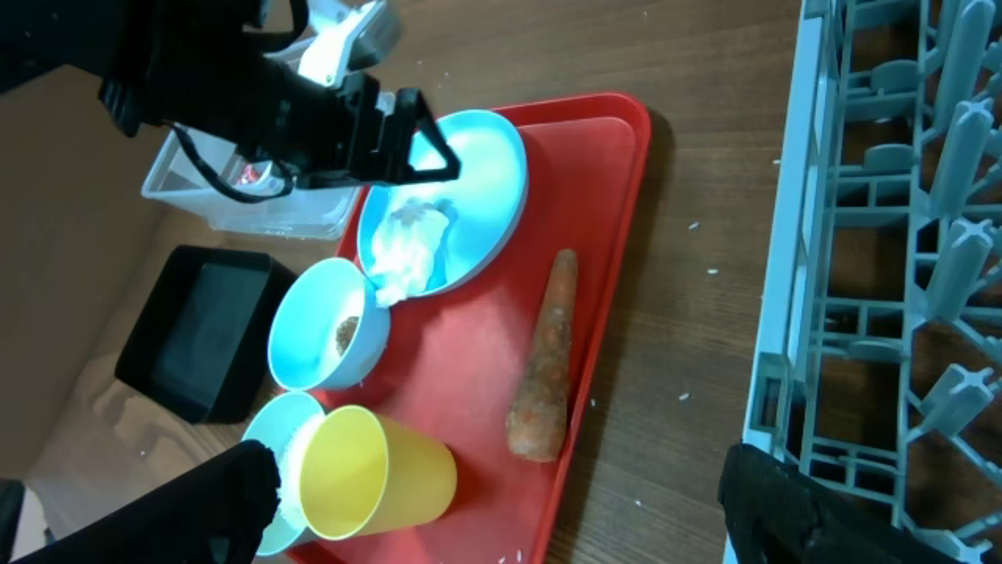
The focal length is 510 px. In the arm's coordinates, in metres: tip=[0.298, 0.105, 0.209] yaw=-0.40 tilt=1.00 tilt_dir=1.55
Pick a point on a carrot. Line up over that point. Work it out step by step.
Carrot: at (537, 414)
Where the gripper would land: (710, 513)
Error right in the image ≈ -0.083 m
Error up in the image ≈ 0.054 m
Image right, in the arm's axes = (cos(yaw), sin(yaw)) = (cos(-0.40), sin(-0.40)) = (0.921, -0.389)
Image up, in the arm's axes = (-sin(yaw), cos(yaw)) = (0.389, 0.921)
Move = error right * image right + error up * image up = -0.083 * (0.921, -0.389) + 0.054 * (0.389, 0.921) = (-0.055, 0.082) m
Goal = tip + move = (0.298, 0.105) + (-0.055, 0.082) = (0.243, 0.187) m
Length of the move = sqrt((-0.055)^2 + 0.082^2) = 0.099 m
Lined up to begin with (within 0.02 m)? 0.099 >= 0.02, so no
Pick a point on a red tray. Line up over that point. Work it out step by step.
Red tray: at (443, 378)
Where the gripper would land: (710, 513)
Error right in the image ≈ -0.179 m
Error up in the image ≈ 0.099 m
Image right, in the arm's axes = (cos(yaw), sin(yaw)) = (cos(-0.40), sin(-0.40)) = (0.921, -0.389)
Image up, in the arm's axes = (-sin(yaw), cos(yaw)) = (0.389, 0.921)
Move = error right * image right + error up * image up = -0.179 * (0.921, -0.389) + 0.099 * (0.389, 0.921) = (-0.126, 0.161) m
Goal = tip + move = (0.298, 0.105) + (-0.126, 0.161) = (0.172, 0.266) m
Length of the move = sqrt((-0.126)^2 + 0.161^2) = 0.204 m
Lined up to begin with (within 0.02 m)? 0.204 >= 0.02, so no
